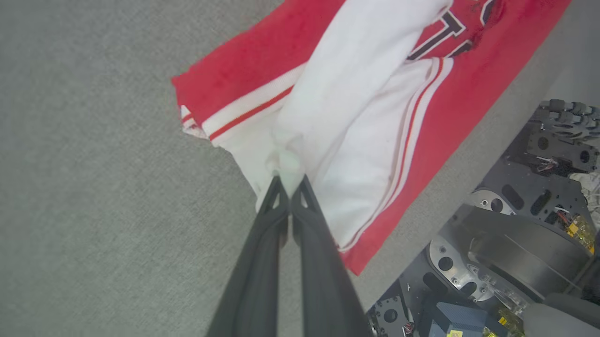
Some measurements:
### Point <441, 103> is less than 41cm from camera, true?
yep

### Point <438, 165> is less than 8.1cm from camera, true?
nope

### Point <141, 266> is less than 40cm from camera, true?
yep

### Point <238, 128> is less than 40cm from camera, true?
yep

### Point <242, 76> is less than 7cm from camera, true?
nope

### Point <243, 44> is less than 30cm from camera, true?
yep

